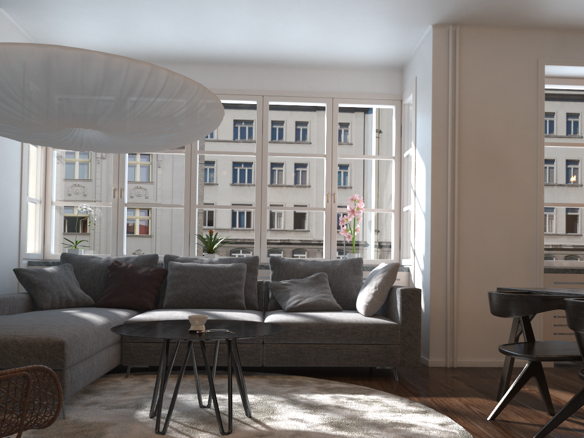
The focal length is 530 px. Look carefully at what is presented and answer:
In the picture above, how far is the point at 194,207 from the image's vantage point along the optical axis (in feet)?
17.0

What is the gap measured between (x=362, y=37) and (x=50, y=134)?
9.47 ft

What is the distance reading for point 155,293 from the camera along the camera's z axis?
426 cm

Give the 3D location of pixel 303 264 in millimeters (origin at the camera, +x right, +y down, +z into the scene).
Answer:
(96, 396, 4556)

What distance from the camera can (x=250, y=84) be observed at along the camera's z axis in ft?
17.5

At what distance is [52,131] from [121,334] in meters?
1.18

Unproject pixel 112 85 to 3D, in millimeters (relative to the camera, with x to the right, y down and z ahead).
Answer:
(-764, -565, 2310)

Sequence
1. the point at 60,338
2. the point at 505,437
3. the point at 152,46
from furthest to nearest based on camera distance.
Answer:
the point at 152,46, the point at 60,338, the point at 505,437

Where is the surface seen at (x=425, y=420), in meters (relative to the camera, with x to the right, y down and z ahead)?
(0.67, 1.02, 2.61)

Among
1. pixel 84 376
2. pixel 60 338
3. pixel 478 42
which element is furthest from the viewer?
pixel 478 42

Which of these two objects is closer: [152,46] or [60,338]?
[60,338]

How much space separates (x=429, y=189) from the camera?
14.3 ft

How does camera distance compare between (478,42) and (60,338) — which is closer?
(60,338)

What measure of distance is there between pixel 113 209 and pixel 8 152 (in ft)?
3.43

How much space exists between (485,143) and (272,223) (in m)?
55.7

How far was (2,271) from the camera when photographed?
4284mm

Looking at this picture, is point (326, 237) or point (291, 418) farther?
point (326, 237)

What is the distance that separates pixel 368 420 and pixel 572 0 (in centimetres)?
344

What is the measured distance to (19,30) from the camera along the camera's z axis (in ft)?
15.3

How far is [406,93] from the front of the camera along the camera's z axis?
204 inches

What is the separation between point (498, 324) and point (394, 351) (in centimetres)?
117

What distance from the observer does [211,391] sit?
237 centimetres

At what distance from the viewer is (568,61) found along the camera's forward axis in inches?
176
